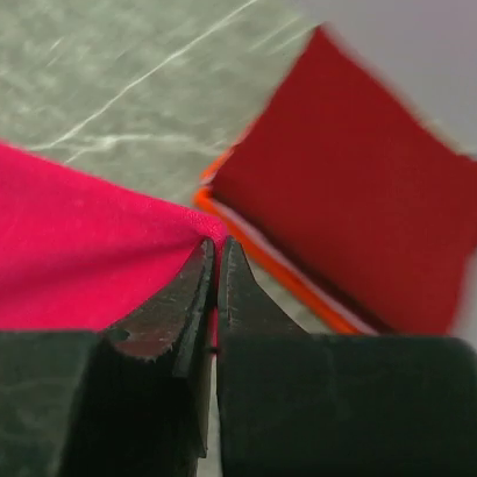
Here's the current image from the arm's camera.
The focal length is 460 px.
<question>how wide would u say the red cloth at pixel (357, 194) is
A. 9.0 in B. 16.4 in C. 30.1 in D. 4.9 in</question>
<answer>A</answer>
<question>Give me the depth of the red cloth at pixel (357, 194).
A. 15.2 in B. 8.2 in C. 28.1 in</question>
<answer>A</answer>
